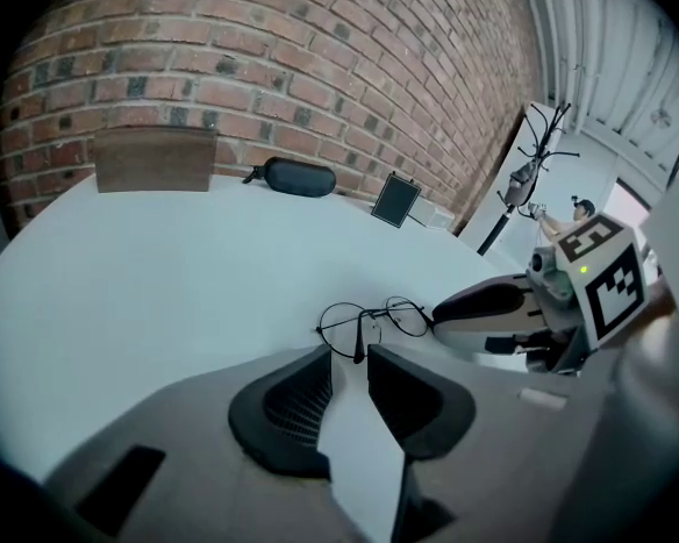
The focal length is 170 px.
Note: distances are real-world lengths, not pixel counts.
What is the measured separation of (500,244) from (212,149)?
5.908ft

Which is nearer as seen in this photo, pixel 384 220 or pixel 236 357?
pixel 236 357

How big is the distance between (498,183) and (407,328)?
1426 mm

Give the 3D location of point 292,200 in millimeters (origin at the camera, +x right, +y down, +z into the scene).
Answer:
(-95, -141, 330)

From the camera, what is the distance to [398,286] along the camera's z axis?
234 mm

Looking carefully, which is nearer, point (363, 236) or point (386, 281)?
point (386, 281)

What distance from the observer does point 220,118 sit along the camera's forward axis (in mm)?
239

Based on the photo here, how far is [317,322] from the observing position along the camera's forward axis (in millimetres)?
149

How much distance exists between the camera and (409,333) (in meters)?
0.176

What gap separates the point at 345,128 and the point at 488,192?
122.4 centimetres

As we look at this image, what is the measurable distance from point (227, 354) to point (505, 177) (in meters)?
1.582

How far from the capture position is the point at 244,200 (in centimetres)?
26.4

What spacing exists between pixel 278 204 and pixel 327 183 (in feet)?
0.438

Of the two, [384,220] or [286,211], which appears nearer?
[286,211]

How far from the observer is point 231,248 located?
17.4cm

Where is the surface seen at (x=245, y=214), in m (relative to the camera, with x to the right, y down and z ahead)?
(-0.137, -0.081, 0.232)

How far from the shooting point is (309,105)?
300mm

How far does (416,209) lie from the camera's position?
24.09 inches

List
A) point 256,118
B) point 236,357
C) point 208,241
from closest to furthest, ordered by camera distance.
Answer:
point 236,357, point 208,241, point 256,118

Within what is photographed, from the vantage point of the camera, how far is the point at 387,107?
37.1 cm

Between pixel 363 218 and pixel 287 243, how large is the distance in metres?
0.240

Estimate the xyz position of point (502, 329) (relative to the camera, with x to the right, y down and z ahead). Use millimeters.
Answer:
(128, 49, 104)

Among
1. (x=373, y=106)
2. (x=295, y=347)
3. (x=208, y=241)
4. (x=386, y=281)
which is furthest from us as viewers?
(x=373, y=106)
